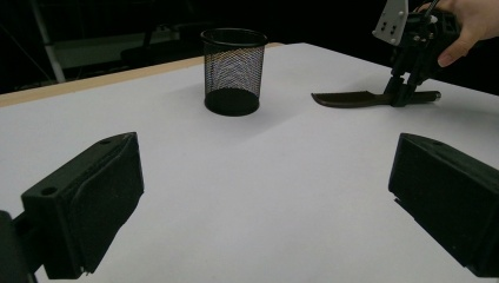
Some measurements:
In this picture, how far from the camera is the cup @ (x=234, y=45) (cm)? 29.8 cm
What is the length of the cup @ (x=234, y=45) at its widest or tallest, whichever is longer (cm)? 12.5 cm
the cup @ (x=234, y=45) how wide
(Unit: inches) 3.0 in
